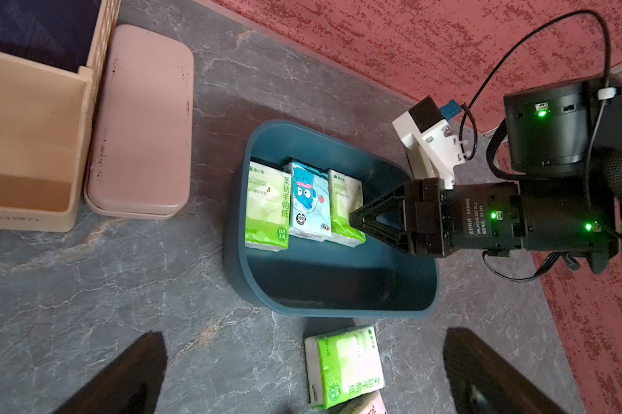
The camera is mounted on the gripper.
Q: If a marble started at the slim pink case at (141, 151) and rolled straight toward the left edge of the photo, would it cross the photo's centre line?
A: no
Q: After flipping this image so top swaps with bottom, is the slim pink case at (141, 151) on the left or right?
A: left
